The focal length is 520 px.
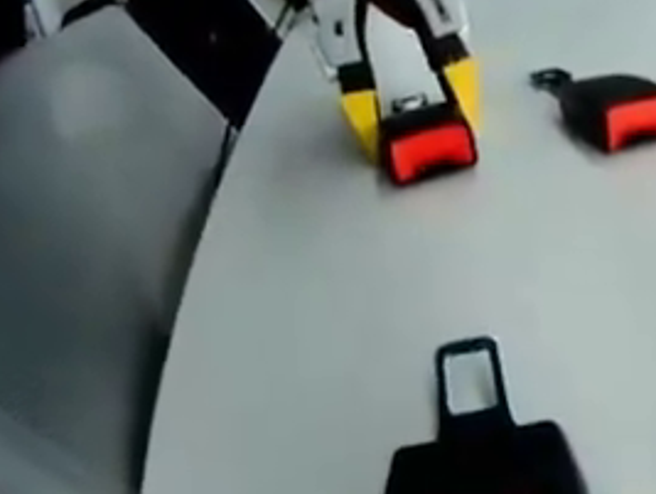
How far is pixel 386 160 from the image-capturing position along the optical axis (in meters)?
0.295

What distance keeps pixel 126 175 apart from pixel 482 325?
0.898 ft

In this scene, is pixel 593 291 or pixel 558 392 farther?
pixel 593 291

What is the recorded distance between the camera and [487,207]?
9.58 inches

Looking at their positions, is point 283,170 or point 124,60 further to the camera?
point 124,60

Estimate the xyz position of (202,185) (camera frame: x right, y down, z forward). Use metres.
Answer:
(-0.108, -0.052, 0.431)

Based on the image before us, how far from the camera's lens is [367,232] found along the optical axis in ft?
0.871

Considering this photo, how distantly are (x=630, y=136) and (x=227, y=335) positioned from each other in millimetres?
227

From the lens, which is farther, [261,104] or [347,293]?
[261,104]

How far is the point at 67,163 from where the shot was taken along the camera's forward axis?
11.78 inches

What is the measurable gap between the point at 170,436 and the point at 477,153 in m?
0.219

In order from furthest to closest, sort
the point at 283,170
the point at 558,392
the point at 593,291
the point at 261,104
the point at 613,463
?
the point at 261,104 → the point at 283,170 → the point at 593,291 → the point at 558,392 → the point at 613,463

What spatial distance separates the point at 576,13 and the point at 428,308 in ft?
1.749

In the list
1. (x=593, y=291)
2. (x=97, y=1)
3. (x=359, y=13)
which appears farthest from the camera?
(x=97, y=1)

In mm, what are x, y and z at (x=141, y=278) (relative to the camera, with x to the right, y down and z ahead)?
(-115, 17, 303)

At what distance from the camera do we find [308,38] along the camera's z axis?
0.904m

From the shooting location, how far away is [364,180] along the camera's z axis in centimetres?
31.5

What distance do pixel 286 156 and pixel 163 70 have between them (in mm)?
185

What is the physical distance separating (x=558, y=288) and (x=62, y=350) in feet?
0.708

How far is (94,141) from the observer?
33.5 centimetres

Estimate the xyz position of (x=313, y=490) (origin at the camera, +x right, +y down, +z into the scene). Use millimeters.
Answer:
(-8, 76, 153)

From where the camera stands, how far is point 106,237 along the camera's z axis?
29.7cm

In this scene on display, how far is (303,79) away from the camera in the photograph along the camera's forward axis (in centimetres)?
61.4
